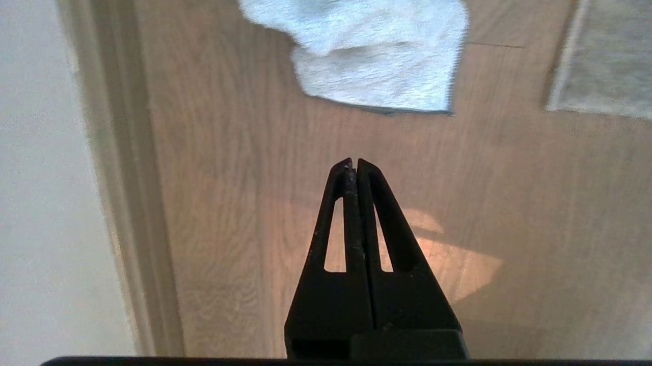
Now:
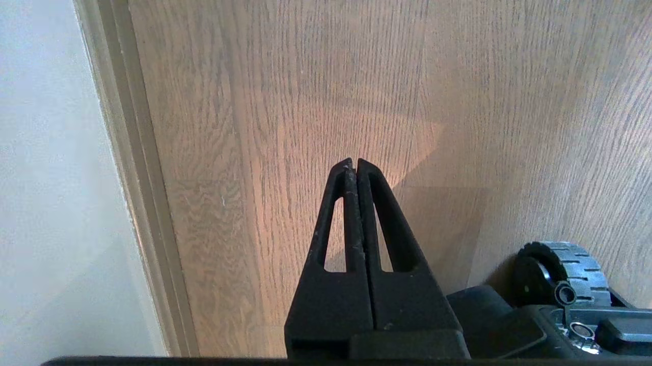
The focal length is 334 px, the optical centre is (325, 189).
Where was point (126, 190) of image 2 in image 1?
[127, 307]
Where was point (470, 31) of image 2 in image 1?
[553, 165]
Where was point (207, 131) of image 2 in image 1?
[225, 237]
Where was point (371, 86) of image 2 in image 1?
[420, 210]
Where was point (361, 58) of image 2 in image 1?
[413, 181]
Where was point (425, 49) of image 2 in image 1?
[493, 179]
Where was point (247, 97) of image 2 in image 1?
[274, 208]
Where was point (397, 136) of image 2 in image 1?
[444, 265]
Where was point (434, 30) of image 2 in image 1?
[507, 160]
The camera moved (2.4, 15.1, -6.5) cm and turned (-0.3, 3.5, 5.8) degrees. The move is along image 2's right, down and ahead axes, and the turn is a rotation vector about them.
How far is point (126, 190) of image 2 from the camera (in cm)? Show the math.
Match in image 1: (127, 307)
Lens distortion: small
Corrected for the turn = (127, 307) rotated by (0.3, -3.5, -5.8) degrees = (112, 331)
Disparity in y = 331 - 190 = 141 px
Pixels from centre = 331 - 189 = 142 px
Depth = (focal length · move down - pixels from centre · move ahead) / disparity = (334 · 15.1 - 142 · (-6.5)) / 141 = (5043.4 - (-923)) / 141 = 5966.4 / 141 = 42.3 cm
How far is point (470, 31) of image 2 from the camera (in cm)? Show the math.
Match in image 1: (553, 165)
Lens distortion: small
Corrected for the turn = (553, 165) rotated by (0.3, -3.5, -5.8) degrees = (521, 143)
Disparity in y = 143 - 31 = 112 px
Pixels from centre = 143 - 189 = -46 px
Depth = (focal length · move down - pixels from centre · move ahead) / disparity = (334 · 15.1 - (-46) · (-6.5)) / 112 = (5043.4 - 299) / 112 = 4744.4 / 112 = 42.4 cm
